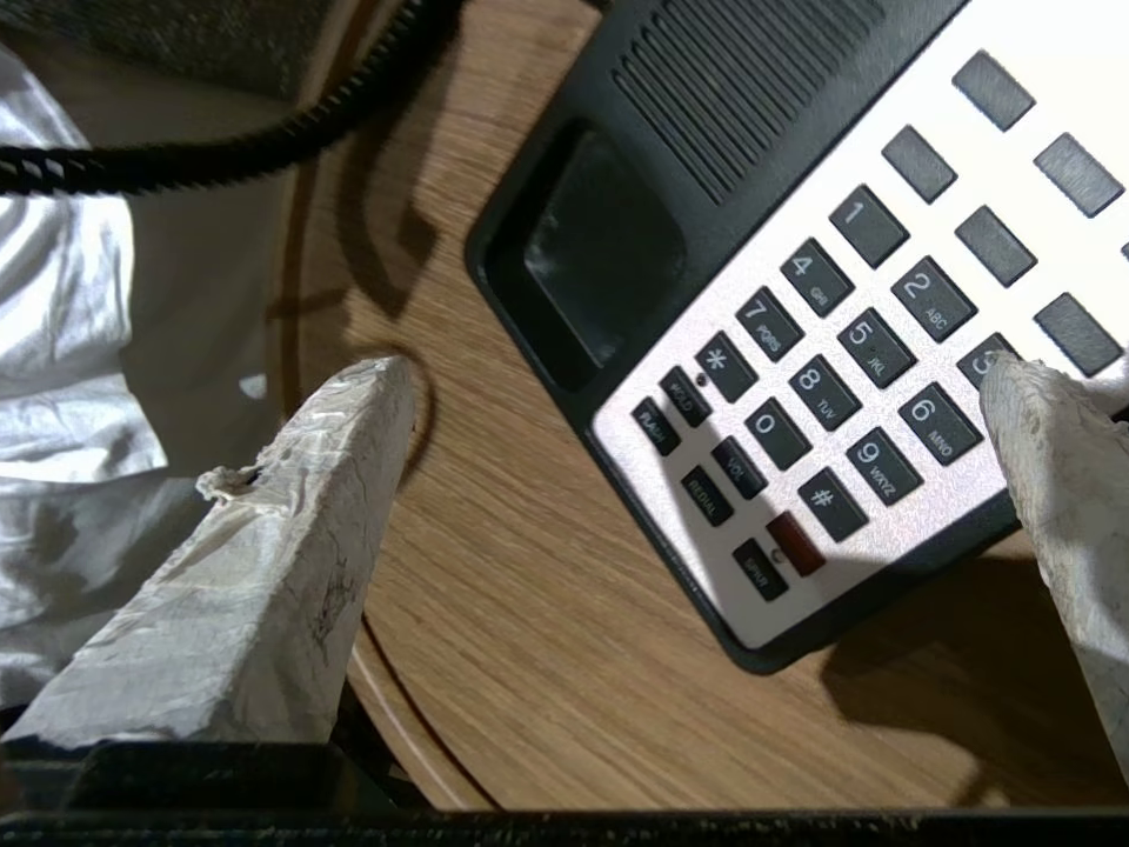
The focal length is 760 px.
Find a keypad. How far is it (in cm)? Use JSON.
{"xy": [767, 321], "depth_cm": 16.5}
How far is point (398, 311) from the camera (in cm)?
28.9
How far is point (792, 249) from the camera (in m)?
0.159
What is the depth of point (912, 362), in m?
0.149
